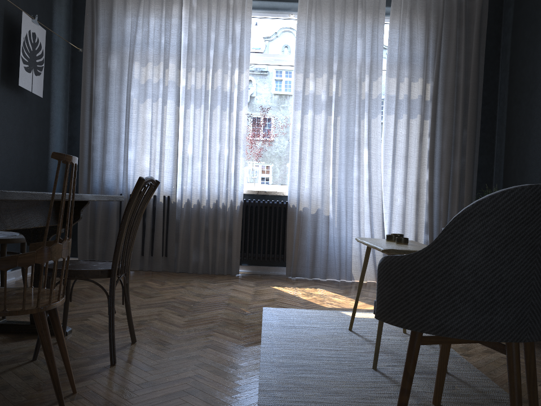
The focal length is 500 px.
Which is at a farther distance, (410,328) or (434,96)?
(434,96)

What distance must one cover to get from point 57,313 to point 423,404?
4.49ft

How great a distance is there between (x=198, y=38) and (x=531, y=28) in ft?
9.88

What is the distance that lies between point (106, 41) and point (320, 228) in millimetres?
2733

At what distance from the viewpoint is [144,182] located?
7.19ft

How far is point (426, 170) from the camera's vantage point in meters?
4.82

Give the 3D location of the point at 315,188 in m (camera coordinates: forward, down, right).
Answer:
(4.82, -0.13, 0.43)

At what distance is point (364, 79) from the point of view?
15.8 ft

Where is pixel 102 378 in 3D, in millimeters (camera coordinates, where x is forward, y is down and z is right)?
(1958, 693, -662)

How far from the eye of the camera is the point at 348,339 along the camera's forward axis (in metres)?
2.69

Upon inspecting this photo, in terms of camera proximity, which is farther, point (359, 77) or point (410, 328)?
point (359, 77)

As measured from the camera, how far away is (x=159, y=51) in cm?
488

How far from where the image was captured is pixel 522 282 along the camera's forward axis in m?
1.41

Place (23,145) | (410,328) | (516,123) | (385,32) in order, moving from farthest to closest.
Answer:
1. (385,32)
2. (516,123)
3. (23,145)
4. (410,328)

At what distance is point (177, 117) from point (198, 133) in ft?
0.81

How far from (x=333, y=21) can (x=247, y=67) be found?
0.93 metres

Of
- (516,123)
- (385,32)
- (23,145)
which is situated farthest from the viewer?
(385,32)

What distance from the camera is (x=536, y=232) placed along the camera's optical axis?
55.0 inches

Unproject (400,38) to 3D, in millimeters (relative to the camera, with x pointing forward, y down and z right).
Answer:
(4825, -1568, 1240)

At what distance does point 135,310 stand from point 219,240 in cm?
172

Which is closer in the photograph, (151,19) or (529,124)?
(529,124)

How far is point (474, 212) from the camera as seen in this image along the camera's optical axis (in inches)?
55.4

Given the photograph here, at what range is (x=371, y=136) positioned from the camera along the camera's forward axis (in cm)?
480
